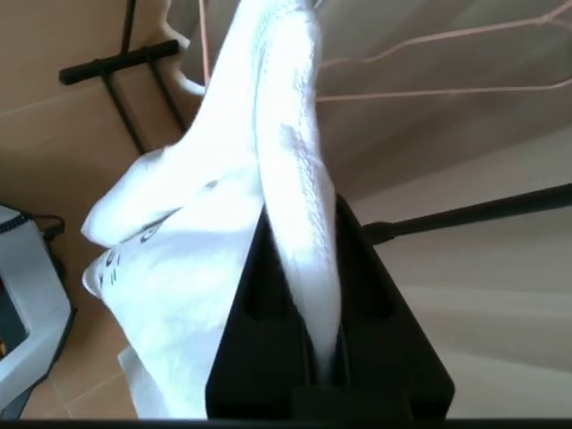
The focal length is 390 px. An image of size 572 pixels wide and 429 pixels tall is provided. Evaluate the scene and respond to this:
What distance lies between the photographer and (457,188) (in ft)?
2.386

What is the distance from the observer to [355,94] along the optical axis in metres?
0.850

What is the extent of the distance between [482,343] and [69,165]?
3.739 feet

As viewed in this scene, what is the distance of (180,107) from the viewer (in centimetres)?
124.1

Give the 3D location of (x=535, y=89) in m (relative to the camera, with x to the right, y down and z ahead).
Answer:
(0.350, -0.175, 0.545)

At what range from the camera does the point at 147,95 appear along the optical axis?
1201 mm

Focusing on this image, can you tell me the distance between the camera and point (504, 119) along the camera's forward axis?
0.599 meters

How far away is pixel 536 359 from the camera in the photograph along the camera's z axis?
0.686 meters

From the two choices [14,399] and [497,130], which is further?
[14,399]

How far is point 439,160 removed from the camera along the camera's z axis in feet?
2.413

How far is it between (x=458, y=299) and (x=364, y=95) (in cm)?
47.6

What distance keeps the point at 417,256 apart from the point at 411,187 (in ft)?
0.543

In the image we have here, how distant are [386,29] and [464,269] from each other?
491mm

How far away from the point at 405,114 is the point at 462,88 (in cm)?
13.7

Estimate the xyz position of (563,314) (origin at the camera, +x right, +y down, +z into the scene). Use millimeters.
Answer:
(444, 160, 623)

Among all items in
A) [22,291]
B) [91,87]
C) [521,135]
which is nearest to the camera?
[521,135]

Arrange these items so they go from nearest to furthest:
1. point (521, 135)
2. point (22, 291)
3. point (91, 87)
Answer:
point (521, 135) → point (22, 291) → point (91, 87)

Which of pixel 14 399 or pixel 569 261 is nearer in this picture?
pixel 569 261

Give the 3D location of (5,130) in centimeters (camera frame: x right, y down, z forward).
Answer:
(-77.1, -23.1, 102.5)

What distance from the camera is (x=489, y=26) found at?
1.811 ft

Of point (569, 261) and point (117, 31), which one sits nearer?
point (569, 261)

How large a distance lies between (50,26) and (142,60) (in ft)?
0.876

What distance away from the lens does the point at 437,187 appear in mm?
765
